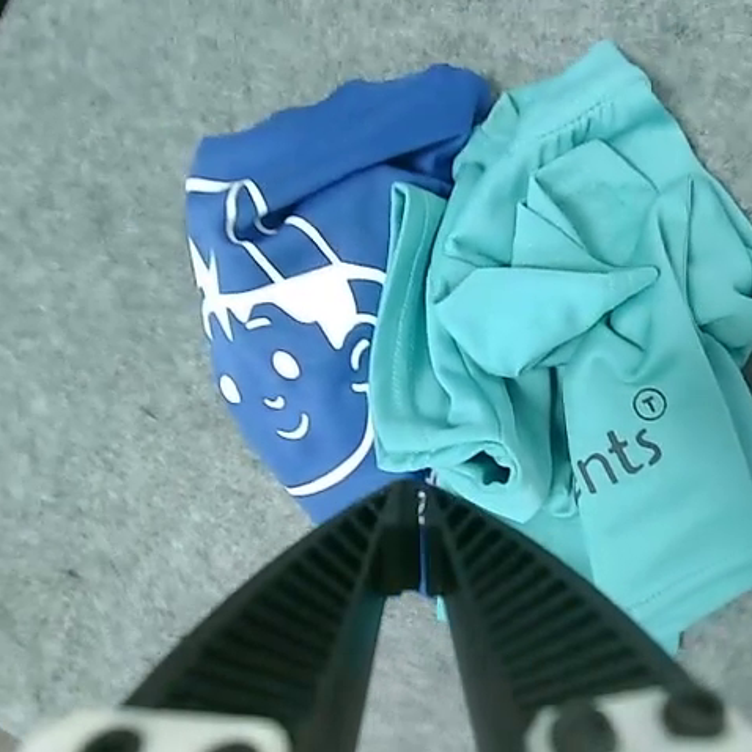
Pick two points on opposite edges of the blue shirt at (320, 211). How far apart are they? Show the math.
Actual span ≈ 15.7 cm
Opposite edges: (258, 453), (355, 80)
Apparent span = √((355 − 258)² + (453 − 80)²) = 385 px
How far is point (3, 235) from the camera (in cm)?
34.7
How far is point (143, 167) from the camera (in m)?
0.337
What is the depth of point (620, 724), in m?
0.073
